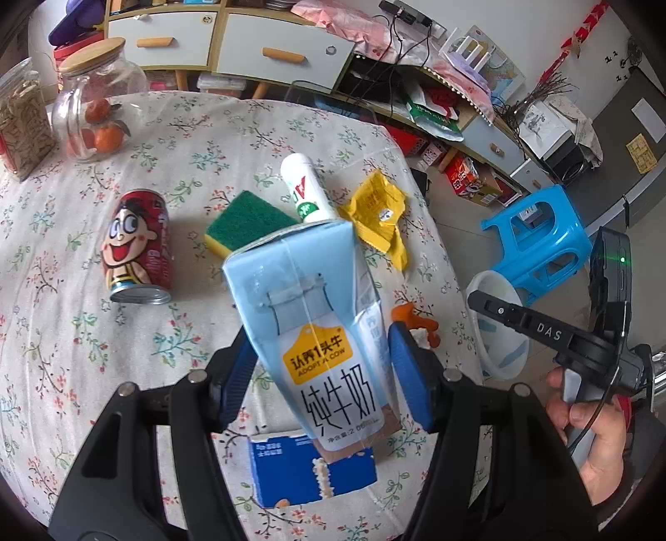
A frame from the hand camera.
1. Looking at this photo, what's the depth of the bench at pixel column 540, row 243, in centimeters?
~73.0 centimeters
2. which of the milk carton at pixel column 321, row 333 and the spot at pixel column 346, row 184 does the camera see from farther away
the spot at pixel column 346, row 184
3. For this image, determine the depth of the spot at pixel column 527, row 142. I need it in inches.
~36.8 inches
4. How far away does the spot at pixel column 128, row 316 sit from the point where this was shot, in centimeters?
~15.9 centimeters
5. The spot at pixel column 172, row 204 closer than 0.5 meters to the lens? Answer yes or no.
yes
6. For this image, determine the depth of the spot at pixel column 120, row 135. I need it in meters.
~0.202 meters
